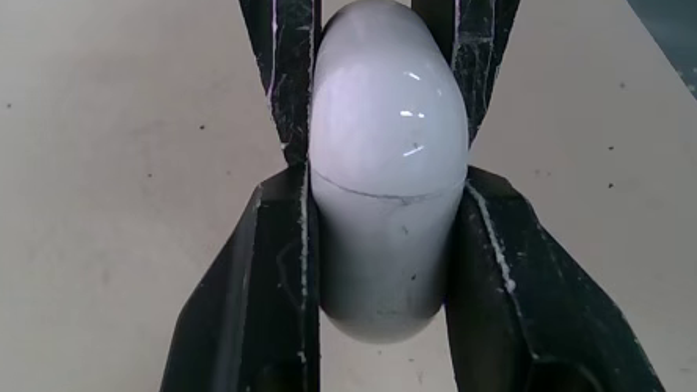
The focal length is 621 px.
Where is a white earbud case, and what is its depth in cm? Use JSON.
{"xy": [387, 143], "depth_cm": 7.1}
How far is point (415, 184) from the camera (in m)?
0.07
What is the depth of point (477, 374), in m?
0.07
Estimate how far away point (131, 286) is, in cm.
15.1
